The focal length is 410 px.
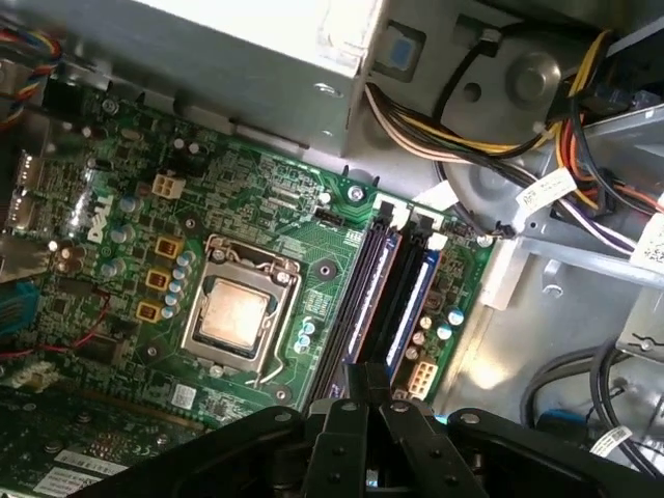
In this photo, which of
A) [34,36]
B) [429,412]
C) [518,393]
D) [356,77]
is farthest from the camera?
[518,393]

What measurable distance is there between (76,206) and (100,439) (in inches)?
4.64

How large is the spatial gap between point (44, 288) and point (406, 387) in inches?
7.99

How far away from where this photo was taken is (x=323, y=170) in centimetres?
21.1

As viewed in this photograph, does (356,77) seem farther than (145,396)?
No

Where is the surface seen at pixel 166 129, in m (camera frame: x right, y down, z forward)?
(-0.084, -0.063, 0.207)

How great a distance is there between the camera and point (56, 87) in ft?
0.615

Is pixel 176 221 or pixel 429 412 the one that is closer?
pixel 429 412

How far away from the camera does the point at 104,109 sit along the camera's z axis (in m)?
0.205

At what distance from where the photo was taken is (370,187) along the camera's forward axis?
213 mm

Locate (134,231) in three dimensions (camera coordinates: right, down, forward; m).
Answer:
(-0.105, -0.011, 0.216)

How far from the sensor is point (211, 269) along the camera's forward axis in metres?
0.214

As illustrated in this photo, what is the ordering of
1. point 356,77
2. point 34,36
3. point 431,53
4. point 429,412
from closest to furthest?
point 356,77 < point 429,412 < point 34,36 < point 431,53

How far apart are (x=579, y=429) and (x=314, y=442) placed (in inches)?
8.13

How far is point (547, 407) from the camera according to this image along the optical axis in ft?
0.812

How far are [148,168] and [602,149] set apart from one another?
0.705 ft

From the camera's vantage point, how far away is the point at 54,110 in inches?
7.39

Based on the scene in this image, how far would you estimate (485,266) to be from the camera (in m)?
0.218

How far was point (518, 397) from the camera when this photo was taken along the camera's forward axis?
0.247 meters

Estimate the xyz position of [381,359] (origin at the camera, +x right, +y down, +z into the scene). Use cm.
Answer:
(2.4, 5.2, 20.3)

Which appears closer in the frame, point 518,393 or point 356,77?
point 356,77

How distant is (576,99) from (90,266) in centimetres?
23.9

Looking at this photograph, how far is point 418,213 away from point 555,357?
0.130 m
